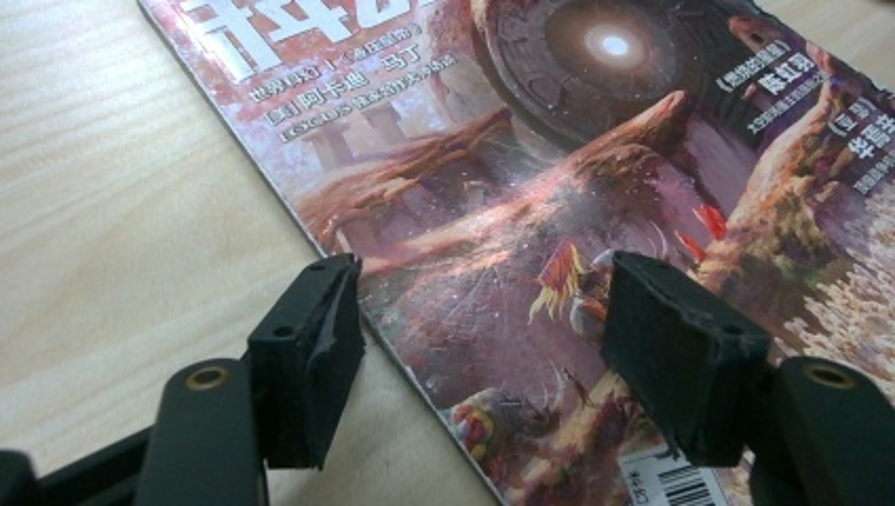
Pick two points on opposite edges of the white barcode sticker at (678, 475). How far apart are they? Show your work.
Physical size ≈ 1.9 cm
Opposite edges: (623, 475), (714, 475)
Apparent size = 714 − 623 = 91 px
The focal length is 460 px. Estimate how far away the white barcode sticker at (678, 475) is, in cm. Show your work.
Distance = focal length × physical size ÷ apparent size = 460 × 1.9 ÷ 91 = 9.6 cm
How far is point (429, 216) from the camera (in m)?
0.124
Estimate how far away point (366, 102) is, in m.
0.140
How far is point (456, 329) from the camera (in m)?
0.111
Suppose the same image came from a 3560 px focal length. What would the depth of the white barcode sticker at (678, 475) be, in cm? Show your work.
Distance = focal length × physical size ÷ apparent size = 3560 × 1.9 ÷ 91 = 74.3 cm
